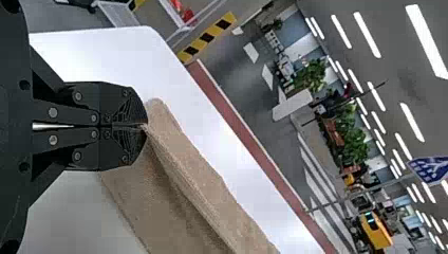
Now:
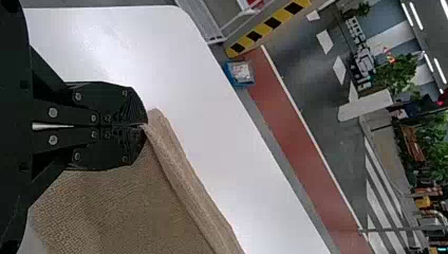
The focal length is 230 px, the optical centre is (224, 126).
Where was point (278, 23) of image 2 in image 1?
[211, 38]
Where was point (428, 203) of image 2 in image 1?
[352, 180]
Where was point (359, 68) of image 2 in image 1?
[283, 73]
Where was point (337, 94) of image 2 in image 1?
[269, 97]
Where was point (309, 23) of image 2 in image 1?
[235, 38]
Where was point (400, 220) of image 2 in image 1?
[336, 198]
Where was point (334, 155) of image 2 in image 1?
[275, 150]
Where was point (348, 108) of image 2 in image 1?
[279, 108]
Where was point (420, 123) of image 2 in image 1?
[335, 115]
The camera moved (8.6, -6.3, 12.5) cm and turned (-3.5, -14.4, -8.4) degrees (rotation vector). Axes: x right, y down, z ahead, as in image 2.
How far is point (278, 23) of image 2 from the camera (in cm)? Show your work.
Match in image 1: (211, 38)
Lens distortion: small
With the camera's turn undone = (211, 38) rotated by (3.5, 14.4, 8.4) degrees = (285, 22)
Disparity in x = 285 − 278 = 7 px, too small to triangulate
Estimated depth ≈ 183.4 cm
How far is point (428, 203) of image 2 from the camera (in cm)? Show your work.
Match in image 1: (352, 180)
Lens distortion: small
With the camera's turn undone = (352, 180) rotated by (3.5, 14.4, 8.4) degrees = (428, 200)
Disparity in y = 200 − 203 = -3 px, too small to triangulate
Estimated depth ≈ 699.3 cm
